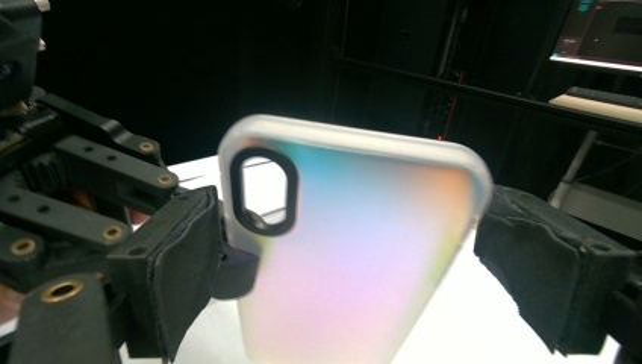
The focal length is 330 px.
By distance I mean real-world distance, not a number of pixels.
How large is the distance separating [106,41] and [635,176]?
77.67 inches

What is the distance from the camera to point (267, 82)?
134.8 cm

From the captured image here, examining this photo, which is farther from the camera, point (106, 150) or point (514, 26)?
point (514, 26)

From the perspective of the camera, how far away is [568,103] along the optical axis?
1.05m

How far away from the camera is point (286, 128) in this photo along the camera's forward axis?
0.09m

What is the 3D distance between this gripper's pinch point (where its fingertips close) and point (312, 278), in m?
0.03

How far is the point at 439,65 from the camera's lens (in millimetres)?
1804

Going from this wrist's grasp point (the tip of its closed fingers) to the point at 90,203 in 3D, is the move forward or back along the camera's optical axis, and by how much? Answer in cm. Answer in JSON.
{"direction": "forward", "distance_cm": 3.2}

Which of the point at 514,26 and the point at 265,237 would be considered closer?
the point at 265,237

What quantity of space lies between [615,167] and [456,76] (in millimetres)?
861

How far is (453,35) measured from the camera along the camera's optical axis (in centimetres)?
172.3

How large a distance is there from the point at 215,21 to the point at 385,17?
101.2 centimetres

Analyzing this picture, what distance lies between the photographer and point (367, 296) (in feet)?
0.40

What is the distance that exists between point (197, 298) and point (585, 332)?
0.272 ft

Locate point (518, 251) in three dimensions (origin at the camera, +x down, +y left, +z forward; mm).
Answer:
(16, -47, 78)

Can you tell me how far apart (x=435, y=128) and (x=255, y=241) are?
1.92 meters

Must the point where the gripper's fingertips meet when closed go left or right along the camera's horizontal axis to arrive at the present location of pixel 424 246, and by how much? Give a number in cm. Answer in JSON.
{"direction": "right", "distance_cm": 2.4}

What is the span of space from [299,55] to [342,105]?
0.999 feet

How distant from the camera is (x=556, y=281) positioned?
68 mm

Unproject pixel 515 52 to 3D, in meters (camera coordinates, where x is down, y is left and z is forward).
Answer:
(-0.652, -0.984, 1.647)

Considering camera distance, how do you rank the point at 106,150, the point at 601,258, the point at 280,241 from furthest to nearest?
the point at 106,150
the point at 280,241
the point at 601,258

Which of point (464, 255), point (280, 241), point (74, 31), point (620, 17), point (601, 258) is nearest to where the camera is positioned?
point (601, 258)

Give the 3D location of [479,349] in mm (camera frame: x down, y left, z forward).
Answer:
(141, -134, 275)

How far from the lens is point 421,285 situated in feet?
0.37

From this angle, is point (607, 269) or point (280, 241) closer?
point (607, 269)

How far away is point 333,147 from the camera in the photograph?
9.0cm

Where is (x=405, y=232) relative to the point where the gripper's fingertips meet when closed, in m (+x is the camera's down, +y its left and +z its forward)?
(0.009, -0.017, -0.011)
